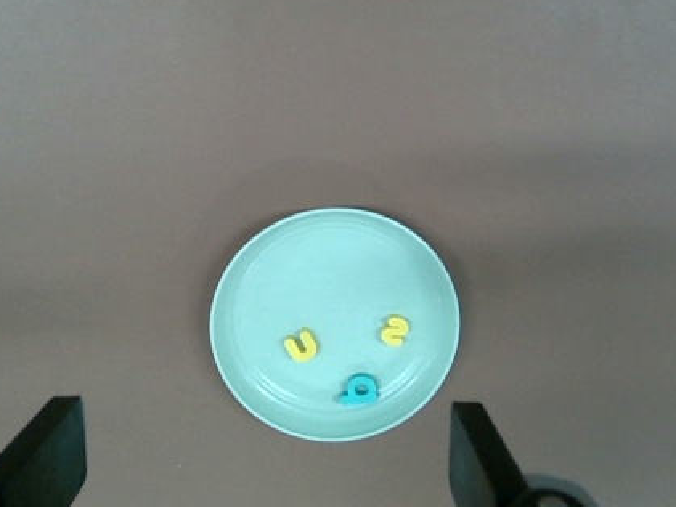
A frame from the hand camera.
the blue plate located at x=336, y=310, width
7.7 inches
